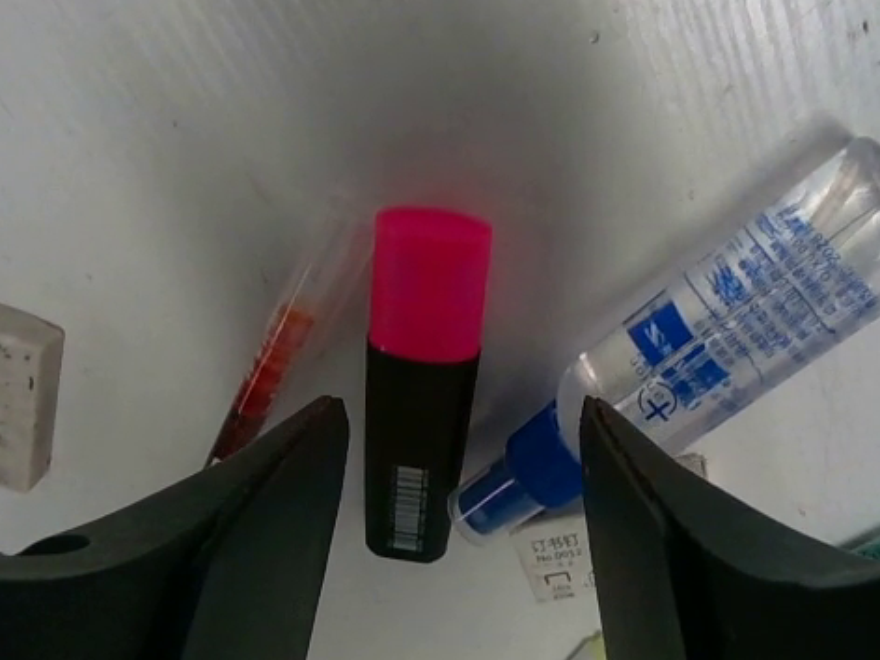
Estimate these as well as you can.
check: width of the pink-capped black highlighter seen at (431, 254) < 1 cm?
no
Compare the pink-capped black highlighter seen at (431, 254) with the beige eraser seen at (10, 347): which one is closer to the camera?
the pink-capped black highlighter
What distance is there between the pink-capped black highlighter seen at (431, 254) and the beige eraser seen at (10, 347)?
about 11.5 cm
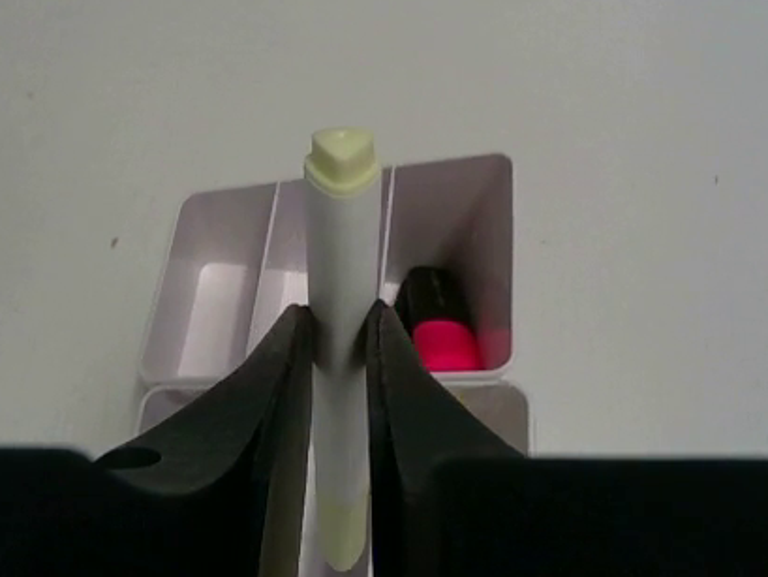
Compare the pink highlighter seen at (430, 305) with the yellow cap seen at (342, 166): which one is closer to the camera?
the yellow cap
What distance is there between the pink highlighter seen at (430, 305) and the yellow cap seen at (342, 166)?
about 22.5 cm
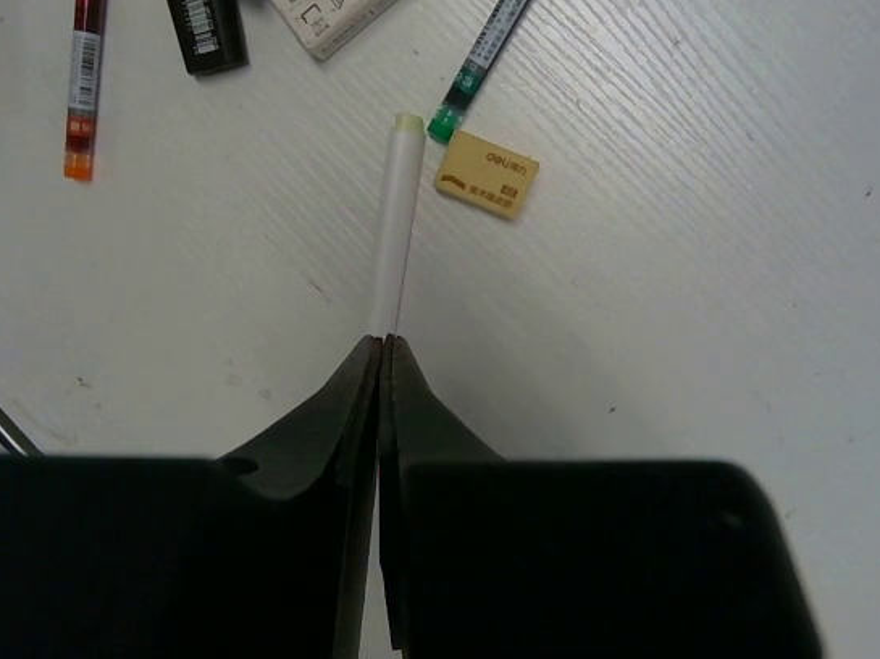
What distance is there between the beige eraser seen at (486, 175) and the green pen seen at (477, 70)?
about 3.7 cm
